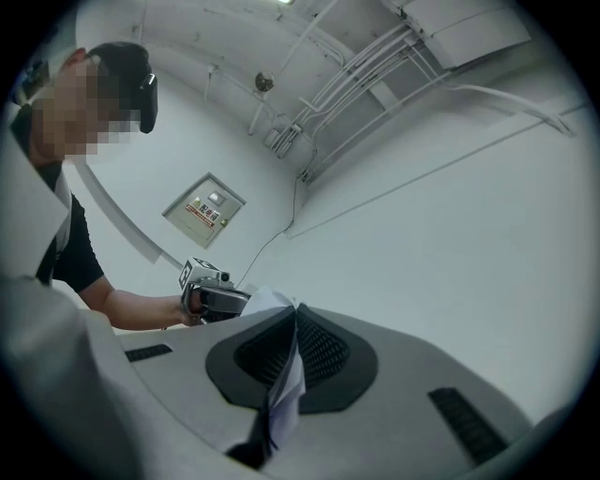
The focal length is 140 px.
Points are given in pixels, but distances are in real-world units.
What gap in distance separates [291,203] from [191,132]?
5.478 ft

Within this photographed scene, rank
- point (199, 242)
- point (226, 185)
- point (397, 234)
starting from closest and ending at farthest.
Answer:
point (397, 234) < point (199, 242) < point (226, 185)

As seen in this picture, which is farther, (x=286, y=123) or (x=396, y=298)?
(x=286, y=123)

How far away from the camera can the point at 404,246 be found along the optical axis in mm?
295

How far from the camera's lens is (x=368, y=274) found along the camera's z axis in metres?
0.357

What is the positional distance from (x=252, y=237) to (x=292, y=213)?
448 mm

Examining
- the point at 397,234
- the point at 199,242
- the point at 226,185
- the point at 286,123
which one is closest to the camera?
the point at 397,234

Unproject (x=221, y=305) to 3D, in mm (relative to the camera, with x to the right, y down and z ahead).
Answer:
(-118, 100, 185)

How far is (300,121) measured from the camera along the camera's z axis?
4.627 ft

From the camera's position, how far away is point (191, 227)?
1.028 meters

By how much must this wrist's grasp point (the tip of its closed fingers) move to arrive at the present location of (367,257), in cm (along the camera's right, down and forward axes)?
(20.2, 0.3, 28.5)

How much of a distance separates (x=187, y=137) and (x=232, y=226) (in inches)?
57.08

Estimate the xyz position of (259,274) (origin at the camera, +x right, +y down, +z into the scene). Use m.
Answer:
(-0.331, 0.290, 1.094)

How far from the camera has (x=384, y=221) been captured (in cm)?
37.1

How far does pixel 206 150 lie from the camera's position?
1307 millimetres

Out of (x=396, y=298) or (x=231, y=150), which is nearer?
(x=396, y=298)

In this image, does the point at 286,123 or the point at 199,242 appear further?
the point at 286,123

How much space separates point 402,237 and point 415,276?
0.336ft

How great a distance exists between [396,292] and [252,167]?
164.0cm

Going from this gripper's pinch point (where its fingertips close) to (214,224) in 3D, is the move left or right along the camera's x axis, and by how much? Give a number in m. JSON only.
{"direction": "left", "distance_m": 0.734}

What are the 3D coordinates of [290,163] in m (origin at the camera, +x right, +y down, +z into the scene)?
(-0.126, -0.912, 1.616)

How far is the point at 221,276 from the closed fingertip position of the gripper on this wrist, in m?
0.221

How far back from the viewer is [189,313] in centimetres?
19.5

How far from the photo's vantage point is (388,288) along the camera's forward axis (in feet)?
0.939

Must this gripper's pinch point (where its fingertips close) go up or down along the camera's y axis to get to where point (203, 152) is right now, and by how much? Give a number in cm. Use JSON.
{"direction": "up", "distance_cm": 103.2}

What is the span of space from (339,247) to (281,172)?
1.323 metres

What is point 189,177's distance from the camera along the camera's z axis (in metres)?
1.150
